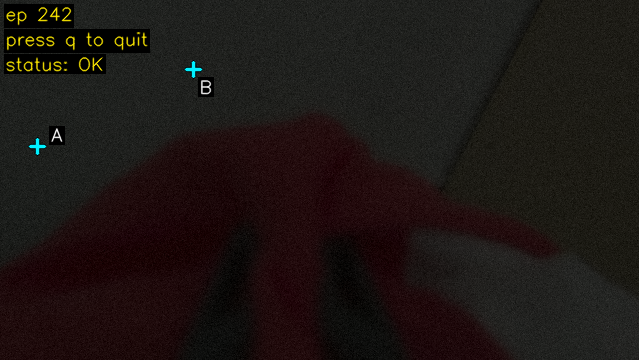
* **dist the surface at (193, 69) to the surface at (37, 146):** 7.4 in
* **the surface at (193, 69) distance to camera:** 25.4 in
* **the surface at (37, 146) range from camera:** 22.5 in
